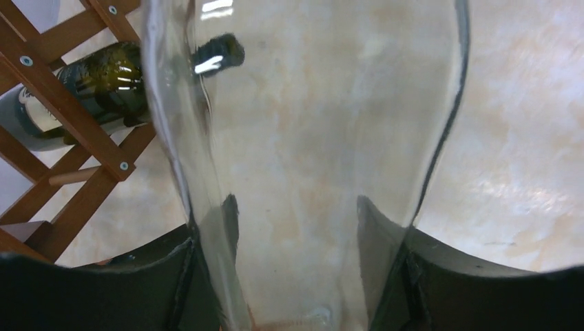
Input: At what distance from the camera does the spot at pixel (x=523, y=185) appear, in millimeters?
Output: About 219 mm
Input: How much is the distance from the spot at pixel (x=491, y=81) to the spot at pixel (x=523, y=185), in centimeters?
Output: About 8.3 cm
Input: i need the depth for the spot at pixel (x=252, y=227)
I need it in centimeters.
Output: About 31.2 cm
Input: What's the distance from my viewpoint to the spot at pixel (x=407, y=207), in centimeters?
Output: About 25.1 cm
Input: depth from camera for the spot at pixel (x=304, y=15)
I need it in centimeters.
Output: About 28.9 cm
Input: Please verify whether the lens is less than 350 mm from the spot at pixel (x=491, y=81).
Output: Yep
